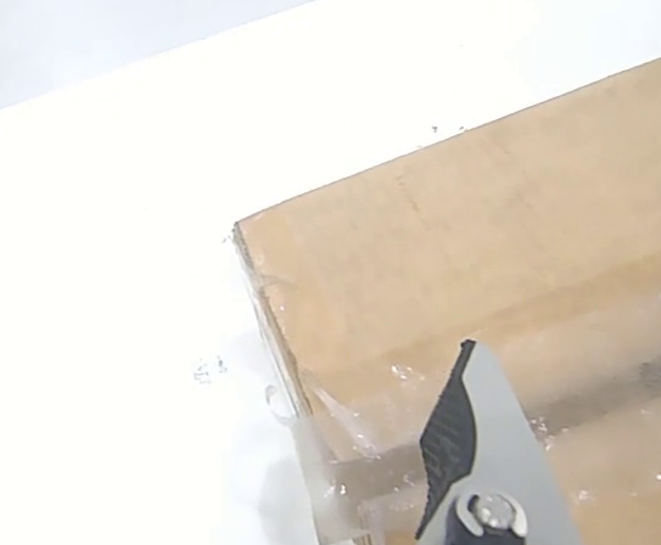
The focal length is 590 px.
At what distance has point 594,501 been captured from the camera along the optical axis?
21.9 centimetres

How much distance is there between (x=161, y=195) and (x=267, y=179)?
83 millimetres

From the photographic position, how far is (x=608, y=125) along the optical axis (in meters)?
0.28

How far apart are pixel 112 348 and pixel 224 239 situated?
11.7cm

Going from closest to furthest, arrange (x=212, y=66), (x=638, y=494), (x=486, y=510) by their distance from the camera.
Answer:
(x=486, y=510) → (x=638, y=494) → (x=212, y=66)

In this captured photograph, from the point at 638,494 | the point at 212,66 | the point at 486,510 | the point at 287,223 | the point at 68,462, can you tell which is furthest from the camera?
the point at 212,66

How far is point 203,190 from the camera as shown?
45.1 centimetres

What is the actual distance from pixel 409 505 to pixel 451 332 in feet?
0.23

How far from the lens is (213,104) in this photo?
0.48 meters

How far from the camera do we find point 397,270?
257 mm

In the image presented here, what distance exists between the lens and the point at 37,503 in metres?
0.36

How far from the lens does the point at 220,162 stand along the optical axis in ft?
1.51

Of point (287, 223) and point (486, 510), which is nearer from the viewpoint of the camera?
point (486, 510)

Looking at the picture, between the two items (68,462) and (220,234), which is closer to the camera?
(68,462)

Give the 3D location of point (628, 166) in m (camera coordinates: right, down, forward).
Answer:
(0.120, -0.043, 0.277)

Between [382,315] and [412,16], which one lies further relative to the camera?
[412,16]

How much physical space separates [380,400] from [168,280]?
0.792 feet

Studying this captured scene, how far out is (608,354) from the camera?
0.784 feet

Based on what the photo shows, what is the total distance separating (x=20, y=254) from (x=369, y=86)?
30.6 cm

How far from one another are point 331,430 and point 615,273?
12.6 centimetres

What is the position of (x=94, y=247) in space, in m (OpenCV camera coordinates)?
(-0.180, -0.021, 0.429)

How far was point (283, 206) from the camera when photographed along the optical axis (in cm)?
26.6

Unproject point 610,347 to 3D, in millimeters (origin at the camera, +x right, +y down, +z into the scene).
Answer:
(100, 28, 240)
